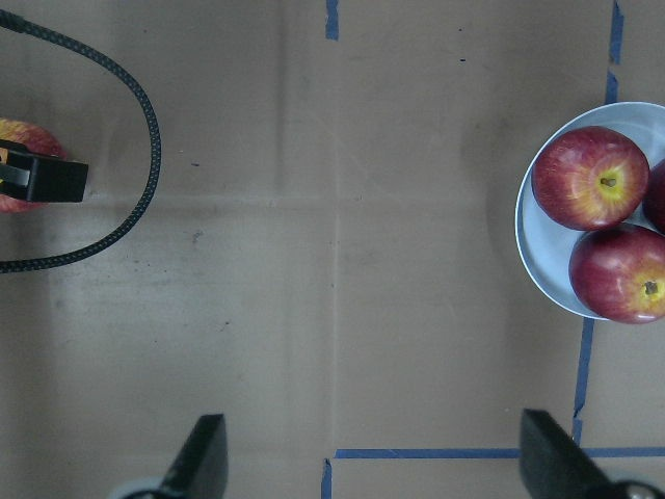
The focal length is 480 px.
[request] Looking across the image horizontally, which side of the plate at pixel (546,243) are the gripper fingers on?
[reply] left
[request] Should the robot shift its gripper right or left to make more space between the gripper and the apple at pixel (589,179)?
[reply] left
[request] In the photo, which way is away from the apple for the gripper, vertically speaking?
[reply] down
